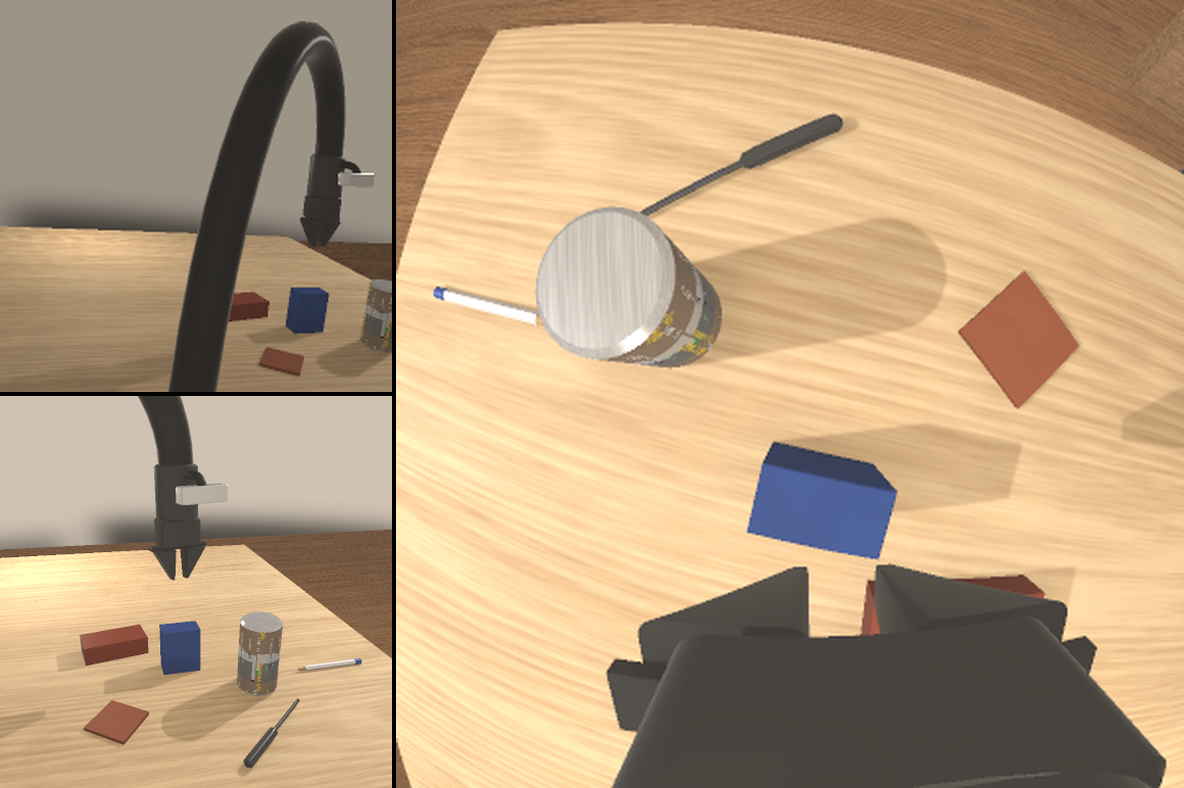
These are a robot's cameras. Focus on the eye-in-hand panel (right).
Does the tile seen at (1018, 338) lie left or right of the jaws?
I'm going with right.
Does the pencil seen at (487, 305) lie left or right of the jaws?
I'm going with left.
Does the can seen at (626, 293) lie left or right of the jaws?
I'm going with left.
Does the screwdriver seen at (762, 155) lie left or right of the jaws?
I'm going with left.
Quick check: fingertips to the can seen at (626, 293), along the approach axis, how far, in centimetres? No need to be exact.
Roughly 5 centimetres ahead of the tips.
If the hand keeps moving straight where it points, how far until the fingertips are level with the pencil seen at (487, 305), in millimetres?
About 167 millimetres.
